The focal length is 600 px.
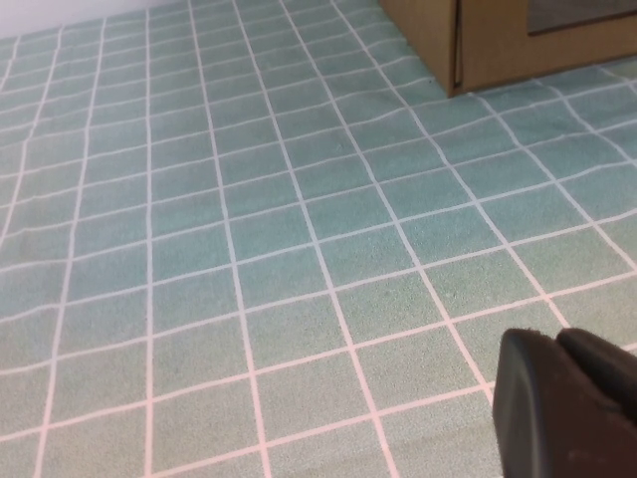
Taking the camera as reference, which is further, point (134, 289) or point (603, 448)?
point (134, 289)

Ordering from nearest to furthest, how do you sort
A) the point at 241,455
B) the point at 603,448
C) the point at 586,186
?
1. the point at 603,448
2. the point at 241,455
3. the point at 586,186

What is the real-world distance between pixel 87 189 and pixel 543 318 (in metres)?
0.303

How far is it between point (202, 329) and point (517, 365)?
0.723 feet

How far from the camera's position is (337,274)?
32.0cm

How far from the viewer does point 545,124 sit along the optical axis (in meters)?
0.395

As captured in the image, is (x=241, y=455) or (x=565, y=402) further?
(x=241, y=455)

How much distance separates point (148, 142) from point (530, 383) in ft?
1.328

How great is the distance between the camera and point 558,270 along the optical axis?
0.300 m

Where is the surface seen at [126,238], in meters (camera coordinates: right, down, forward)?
(-0.113, -0.005, 0.368)

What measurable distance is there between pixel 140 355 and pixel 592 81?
352 mm

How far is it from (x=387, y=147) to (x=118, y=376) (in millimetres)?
224

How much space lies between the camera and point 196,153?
43.2cm

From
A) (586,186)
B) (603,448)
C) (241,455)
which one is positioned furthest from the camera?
(586,186)

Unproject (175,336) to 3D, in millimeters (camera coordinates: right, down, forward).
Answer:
(-68, 44, 302)

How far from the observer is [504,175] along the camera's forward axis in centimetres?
36.3

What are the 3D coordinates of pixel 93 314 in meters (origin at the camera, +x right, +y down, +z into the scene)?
(-0.116, 0.036, 0.322)

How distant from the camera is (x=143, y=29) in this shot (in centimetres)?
63.4

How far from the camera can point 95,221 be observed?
0.387 meters

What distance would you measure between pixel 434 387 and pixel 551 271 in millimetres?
92

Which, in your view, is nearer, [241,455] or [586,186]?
[241,455]

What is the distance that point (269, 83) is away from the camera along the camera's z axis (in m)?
0.500

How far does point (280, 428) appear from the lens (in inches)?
10.02
